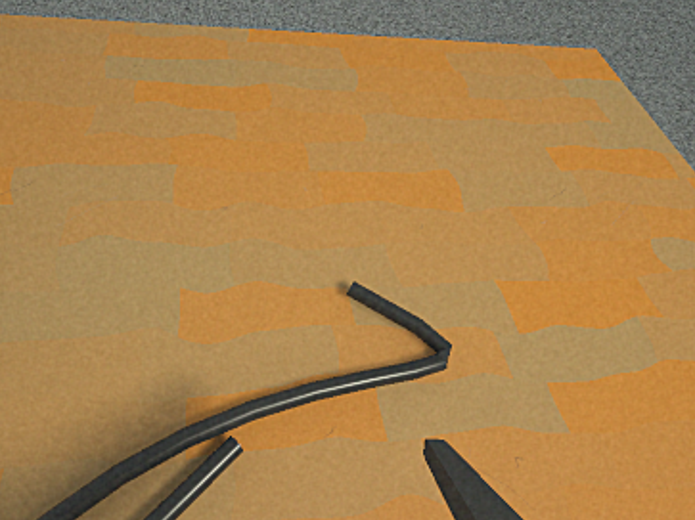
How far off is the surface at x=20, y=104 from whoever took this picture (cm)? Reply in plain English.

The camera sees the surface at x=20, y=104 at a depth of 20.3 cm.

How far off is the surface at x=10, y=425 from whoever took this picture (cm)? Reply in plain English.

The camera sees the surface at x=10, y=425 at a depth of 13.9 cm.

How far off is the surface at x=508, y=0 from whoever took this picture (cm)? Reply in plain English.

The camera sees the surface at x=508, y=0 at a depth of 194.5 cm.

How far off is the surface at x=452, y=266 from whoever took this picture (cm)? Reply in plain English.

The camera sees the surface at x=452, y=266 at a depth of 22.4 cm.

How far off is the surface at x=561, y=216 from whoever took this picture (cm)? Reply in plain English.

The camera sees the surface at x=561, y=216 at a depth of 26.0 cm.

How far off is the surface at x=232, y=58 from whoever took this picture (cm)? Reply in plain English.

The camera sees the surface at x=232, y=58 at a depth of 26.0 cm.

